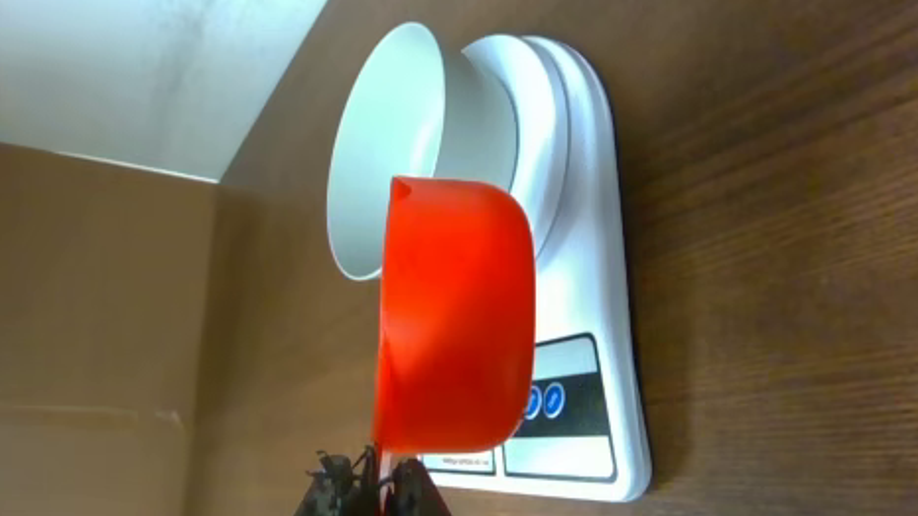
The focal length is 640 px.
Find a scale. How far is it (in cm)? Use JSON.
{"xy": [572, 455], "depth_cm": 25.2}
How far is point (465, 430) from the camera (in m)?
0.095
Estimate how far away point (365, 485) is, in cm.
8.2
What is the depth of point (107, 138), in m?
1.022
